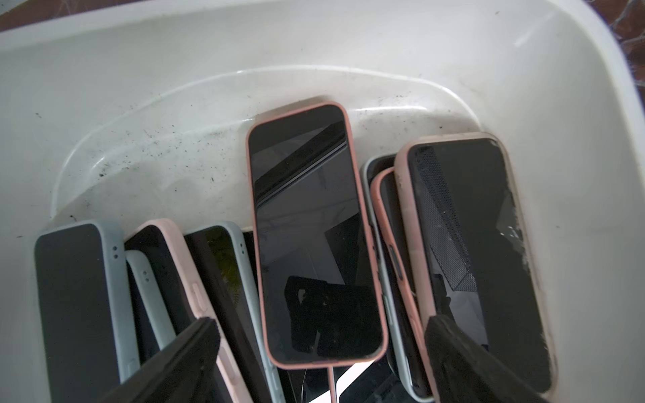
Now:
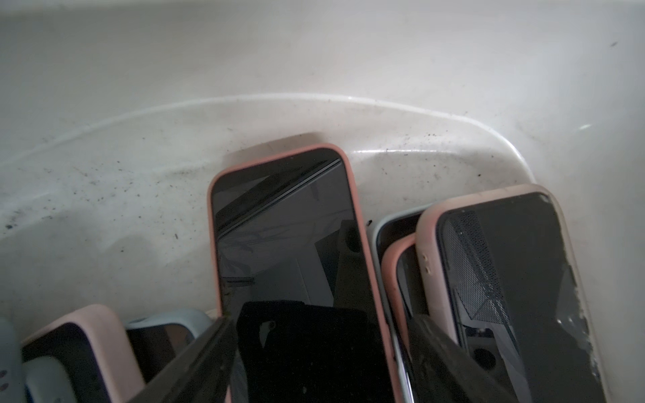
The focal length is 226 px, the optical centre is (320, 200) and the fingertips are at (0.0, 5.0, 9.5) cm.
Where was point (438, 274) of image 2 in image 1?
[408, 186]
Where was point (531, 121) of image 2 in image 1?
[468, 76]
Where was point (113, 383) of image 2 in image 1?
[180, 265]
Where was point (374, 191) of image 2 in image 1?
[357, 143]
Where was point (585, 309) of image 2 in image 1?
[521, 223]
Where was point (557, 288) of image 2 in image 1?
[499, 207]
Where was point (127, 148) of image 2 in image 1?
[180, 114]
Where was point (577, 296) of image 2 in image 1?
[515, 213]
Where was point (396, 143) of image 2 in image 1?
[372, 104]
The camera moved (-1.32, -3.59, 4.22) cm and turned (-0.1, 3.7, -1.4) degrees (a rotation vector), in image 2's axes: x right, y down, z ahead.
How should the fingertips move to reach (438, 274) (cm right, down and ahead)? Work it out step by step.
In image 1: (408, 186)
Lens distortion: small
Corrected for the turn = (408, 186) rotated by (0.1, -3.7, 1.4) degrees = (392, 188)
Parallax in y = 188 - 274 = -86 px
Pixels from centre = 188 - 200 = -12 px
Depth = (focal length × move down - pixels from centre × move ahead) / parallax = (226 × (-3.59) - (-12) × 4.22) / (-86) = (-811.34 - (-50.64)) / (-86) = -760.7 / (-86) = 8.8 cm
Right of the camera ≈ 4.6 cm
Down from the camera ≈ 2.7 cm
From the fingertips = (right, down, depth) - fingertips = (4.6, 2.7, 8.8) - (0.0, 5.0, 9.5) = (4.6, -2.3, -0.7) cm
Between the fingers? no
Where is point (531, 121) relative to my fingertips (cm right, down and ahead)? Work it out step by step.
In image 1: (468, 76)
Lens distortion: small
Corrected for the turn = (468, 76) rotated by (0.1, -3.7, 1.4) degrees = (451, 84)
Parallax in x = 451 - 531 = -80 px
Pixels from centre = 451 - 320 = 131 px
Depth = (focal length × move right - pixels from centre × move ahead) / parallax = (226 × (-1.32) - 131 × 4.22) / (-80) = (-298.32 - 552.82) / (-80) = -851.14 / (-80) = 10.6 cm
Right of the camera ≈ 9.9 cm
Down from the camera ≈ -3.5 cm
From the fingertips = (right, down, depth) - fingertips = (9.9, -3.5, 10.6) - (0.0, 5.0, 9.5) = (9.9, -8.5, 1.1) cm
Between the fingers? no
